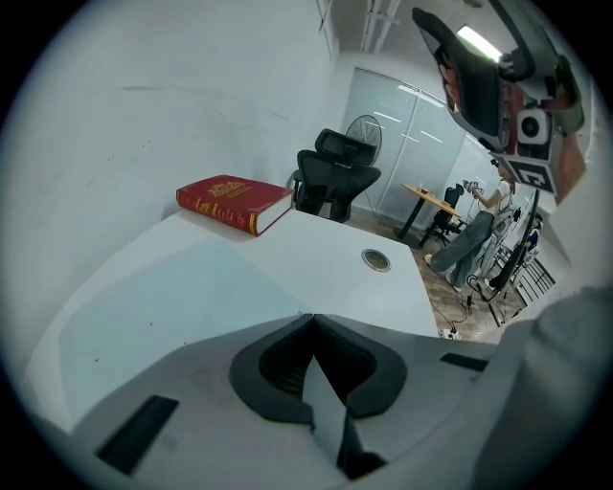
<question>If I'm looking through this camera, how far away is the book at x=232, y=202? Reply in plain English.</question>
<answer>Measured from the camera, the book at x=232, y=202 is 27.8 cm away.</answer>
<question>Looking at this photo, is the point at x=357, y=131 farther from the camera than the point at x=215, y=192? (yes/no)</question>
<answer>yes</answer>
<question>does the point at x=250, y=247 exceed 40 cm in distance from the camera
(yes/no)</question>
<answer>no</answer>
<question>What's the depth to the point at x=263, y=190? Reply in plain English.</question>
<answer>The camera is separated from the point at x=263, y=190 by 34.7 cm.</answer>
